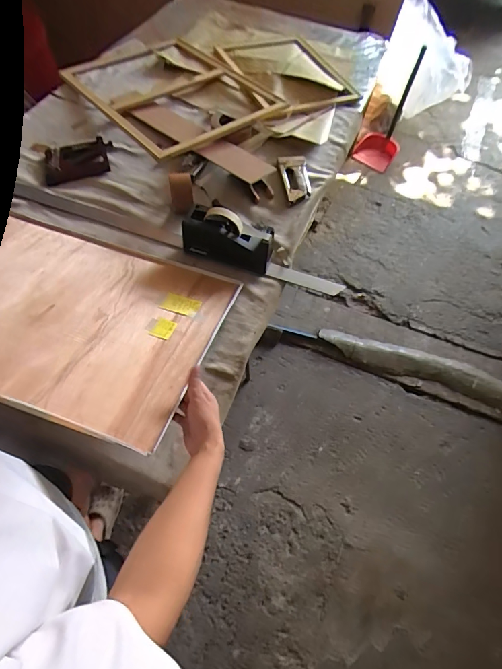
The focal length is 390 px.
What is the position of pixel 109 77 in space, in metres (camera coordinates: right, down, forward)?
(-0.467, -0.848, 1.295)

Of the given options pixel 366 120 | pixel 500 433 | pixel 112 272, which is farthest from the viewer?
pixel 366 120

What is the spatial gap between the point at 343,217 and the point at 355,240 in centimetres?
15.8

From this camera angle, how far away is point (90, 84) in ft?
4.147

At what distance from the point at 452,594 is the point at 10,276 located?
1.568 metres

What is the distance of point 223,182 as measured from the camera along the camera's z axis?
1.056 meters

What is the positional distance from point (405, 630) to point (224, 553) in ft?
1.979

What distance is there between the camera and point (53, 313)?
0.721 metres

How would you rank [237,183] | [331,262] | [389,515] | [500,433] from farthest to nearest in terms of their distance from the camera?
1. [331,262]
2. [500,433]
3. [389,515]
4. [237,183]

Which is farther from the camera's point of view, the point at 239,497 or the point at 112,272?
the point at 239,497

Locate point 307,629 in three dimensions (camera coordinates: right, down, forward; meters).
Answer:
(0.173, 0.898, 1.196)

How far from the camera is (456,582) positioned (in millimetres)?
1301

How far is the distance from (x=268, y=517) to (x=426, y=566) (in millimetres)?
544

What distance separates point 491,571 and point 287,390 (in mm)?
907

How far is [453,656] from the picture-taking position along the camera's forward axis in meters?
1.206

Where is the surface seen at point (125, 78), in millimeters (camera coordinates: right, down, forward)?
(-414, -845, 1298)

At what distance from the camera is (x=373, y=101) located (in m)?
2.260

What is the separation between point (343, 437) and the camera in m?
1.508

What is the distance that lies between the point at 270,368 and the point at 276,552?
0.665 m

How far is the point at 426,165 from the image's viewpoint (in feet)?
7.909

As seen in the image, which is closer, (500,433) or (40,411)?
(40,411)

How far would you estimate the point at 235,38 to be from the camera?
5.018ft

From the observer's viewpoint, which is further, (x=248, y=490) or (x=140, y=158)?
(x=248, y=490)
